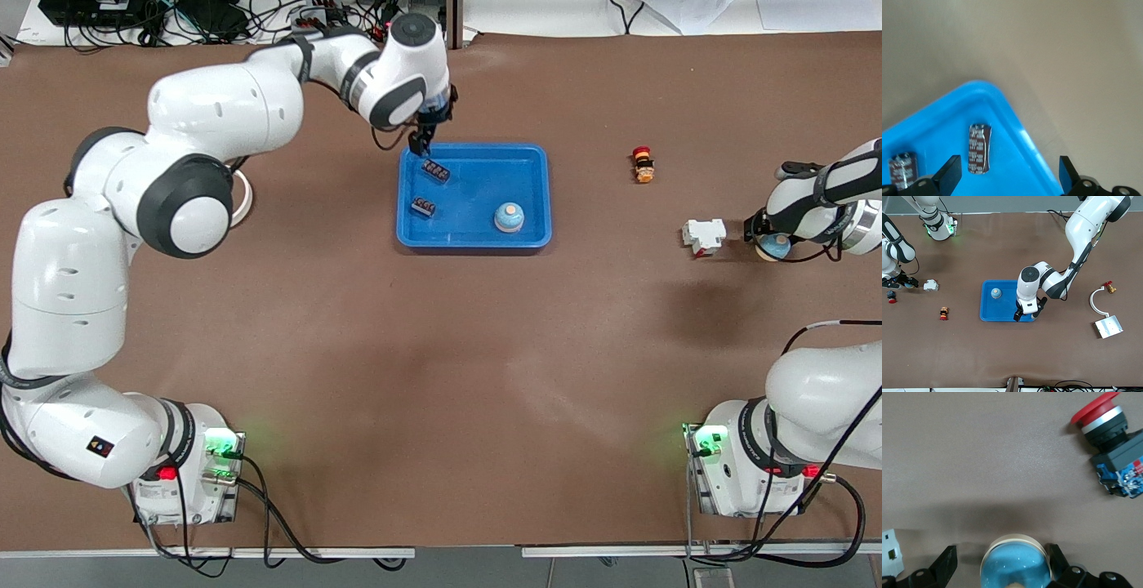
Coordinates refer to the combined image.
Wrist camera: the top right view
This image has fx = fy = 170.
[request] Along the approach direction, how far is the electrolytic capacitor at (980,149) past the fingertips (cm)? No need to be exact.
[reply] 5 centimeters.
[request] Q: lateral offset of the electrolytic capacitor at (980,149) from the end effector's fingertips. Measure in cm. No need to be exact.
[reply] Left by 4 centimeters.
